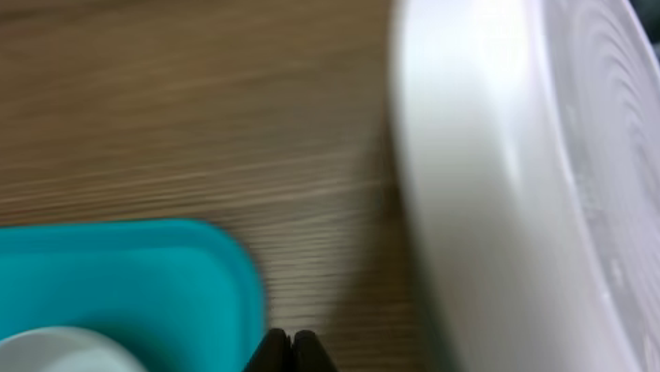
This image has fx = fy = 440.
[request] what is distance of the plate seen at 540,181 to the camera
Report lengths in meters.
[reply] 0.087 m
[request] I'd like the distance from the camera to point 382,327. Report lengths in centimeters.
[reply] 23.9 cm
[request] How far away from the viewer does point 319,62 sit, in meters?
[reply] 0.286 m
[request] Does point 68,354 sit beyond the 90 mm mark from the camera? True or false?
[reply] True
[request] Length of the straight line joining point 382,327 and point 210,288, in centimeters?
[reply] 9.8 cm
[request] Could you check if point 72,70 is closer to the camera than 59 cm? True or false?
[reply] True
